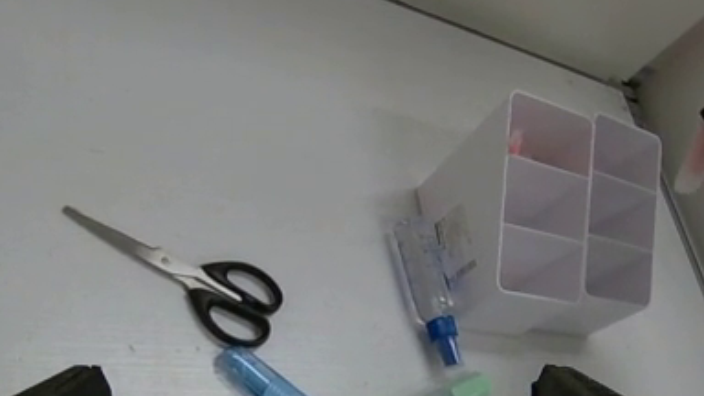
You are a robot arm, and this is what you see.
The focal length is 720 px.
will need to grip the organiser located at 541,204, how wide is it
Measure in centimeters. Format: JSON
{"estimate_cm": 21.5}
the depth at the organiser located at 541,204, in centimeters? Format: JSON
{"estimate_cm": 62.0}
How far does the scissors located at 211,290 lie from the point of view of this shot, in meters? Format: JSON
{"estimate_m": 0.487}
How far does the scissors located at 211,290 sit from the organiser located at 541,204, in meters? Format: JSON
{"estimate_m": 0.301}
